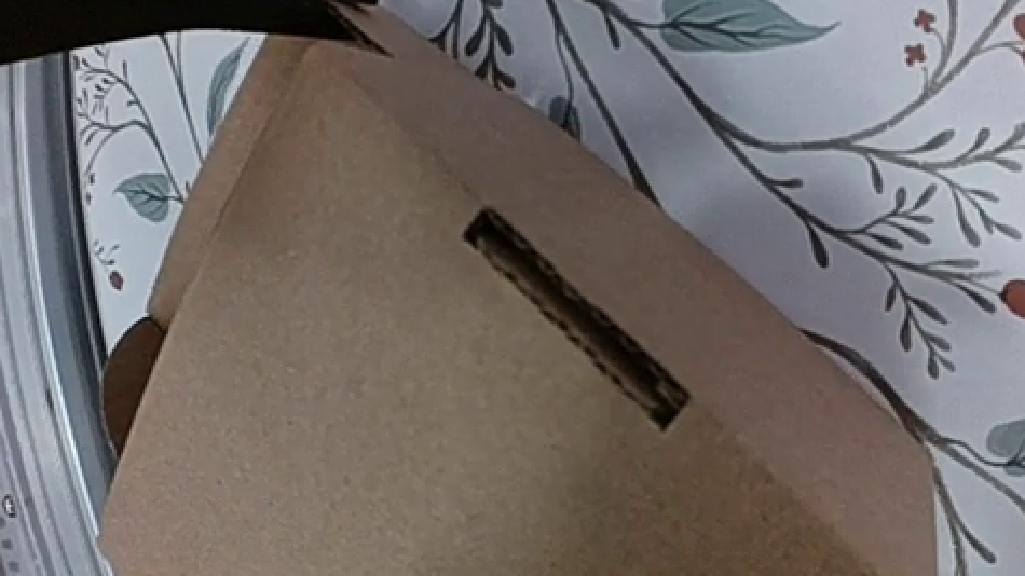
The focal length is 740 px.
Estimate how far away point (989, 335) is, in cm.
11.5
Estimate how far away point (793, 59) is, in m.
0.123
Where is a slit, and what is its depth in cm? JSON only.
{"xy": [490, 236], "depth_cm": 7.8}
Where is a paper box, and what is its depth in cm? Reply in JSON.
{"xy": [471, 436], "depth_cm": 8.2}
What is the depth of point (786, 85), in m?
0.124
